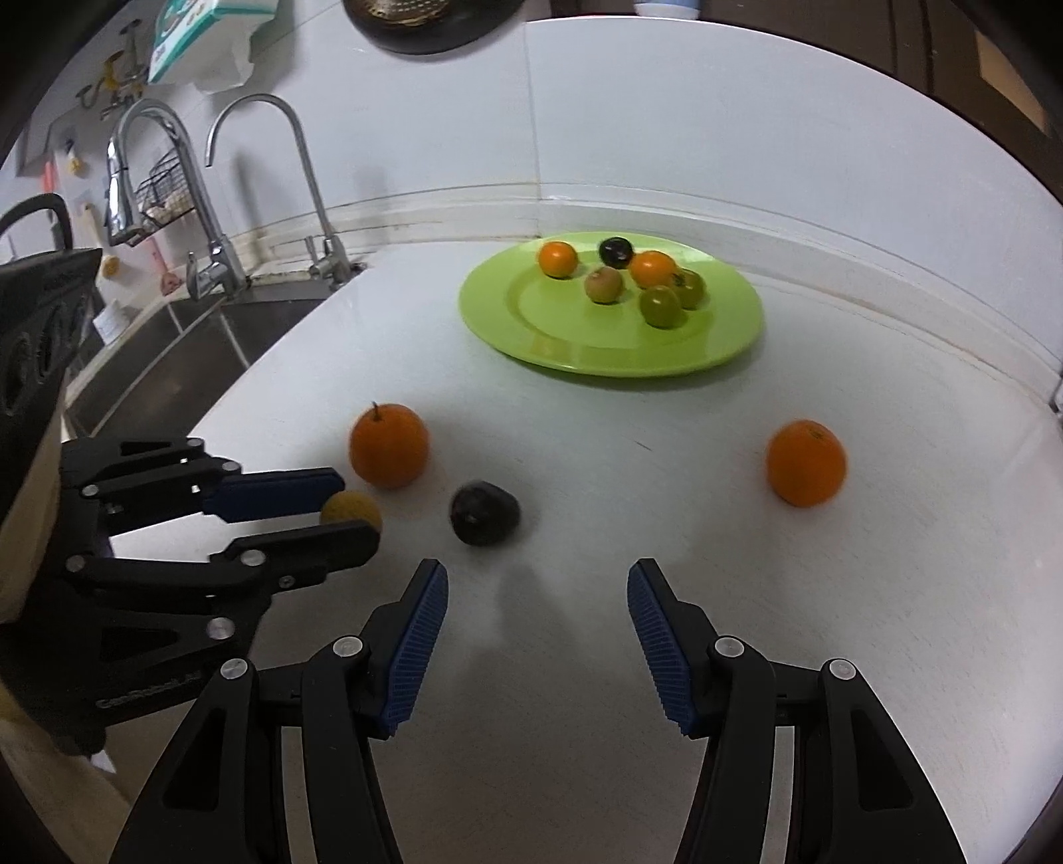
Suppose the green fruit at 658,304 gets towed away from the dark fruit at 485,514. Which side of the green fruit at 658,304 is at the front, left or right? -> Right.
If the true camera distance of the green fruit at 658,304 were mistakenly recorded as the distance of the dark fruit at 485,514, would the recorded value for the dark fruit at 485,514 be too low or too high? -> Too high.
In which direction, leftward or rightward from the camera, would a sideways sweep of the dark fruit at 485,514 bring it into contact with the green fruit at 658,304? -> Rightward.
If you slide a card upward over the picture from the bottom, which of the green fruit at 658,304 or the dark fruit at 485,514 disappears later? -> The green fruit.
First claim: the dark fruit at 485,514 is nearer the camera than the green fruit at 658,304. Second claim: the green fruit at 658,304 is nearer the camera than the dark fruit at 485,514. Which is false, the first claim or the second claim? -> The second claim.
